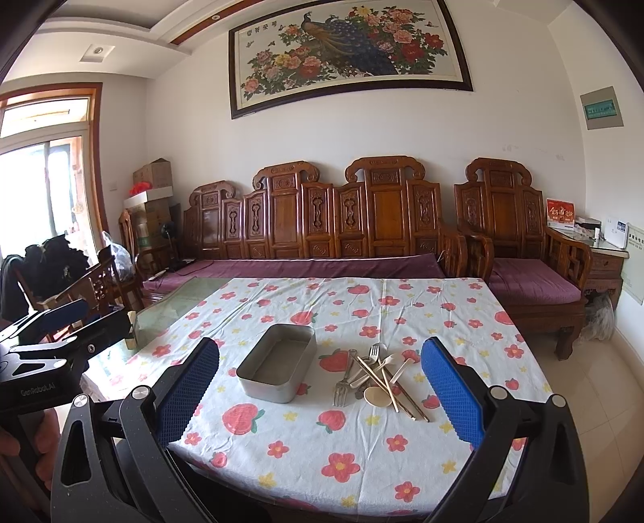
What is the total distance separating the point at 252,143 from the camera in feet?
5.535

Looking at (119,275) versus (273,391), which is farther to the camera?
(119,275)

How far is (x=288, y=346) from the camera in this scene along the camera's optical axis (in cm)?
60.6

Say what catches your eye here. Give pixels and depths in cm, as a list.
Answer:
- flowered tablecloth (322, 462): 30.4 cm
- empty grey metal tin (277, 363): 55.0 cm
- cream spoon (376, 396): 40.5 cm

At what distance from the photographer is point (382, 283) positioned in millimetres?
912

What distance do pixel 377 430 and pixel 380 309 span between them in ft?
1.403

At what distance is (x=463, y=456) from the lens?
0.845ft

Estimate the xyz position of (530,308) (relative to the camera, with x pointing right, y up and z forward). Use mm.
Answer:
(942, -167, 808)

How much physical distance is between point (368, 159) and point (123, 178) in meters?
2.306

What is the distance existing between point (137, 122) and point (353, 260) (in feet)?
8.952

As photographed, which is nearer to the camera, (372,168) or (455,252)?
(455,252)

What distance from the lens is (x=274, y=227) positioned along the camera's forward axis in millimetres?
1751

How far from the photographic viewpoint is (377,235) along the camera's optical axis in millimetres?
1541

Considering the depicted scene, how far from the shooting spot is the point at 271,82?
1.447 metres

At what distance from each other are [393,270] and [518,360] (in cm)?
91.0

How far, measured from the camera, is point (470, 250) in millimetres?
1097

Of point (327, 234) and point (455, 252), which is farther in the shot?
point (327, 234)

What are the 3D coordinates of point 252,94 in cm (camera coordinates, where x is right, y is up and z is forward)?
(-53.4, 138.3, 152.0)
